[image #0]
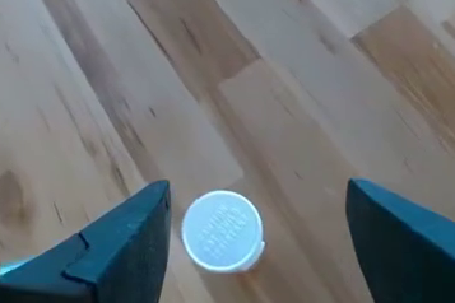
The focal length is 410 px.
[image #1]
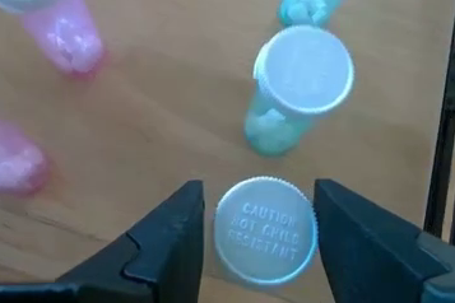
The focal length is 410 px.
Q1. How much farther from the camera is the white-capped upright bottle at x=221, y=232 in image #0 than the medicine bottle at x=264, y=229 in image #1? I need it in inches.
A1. 1.4 inches

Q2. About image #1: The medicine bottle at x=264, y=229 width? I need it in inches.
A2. 1.0 inches

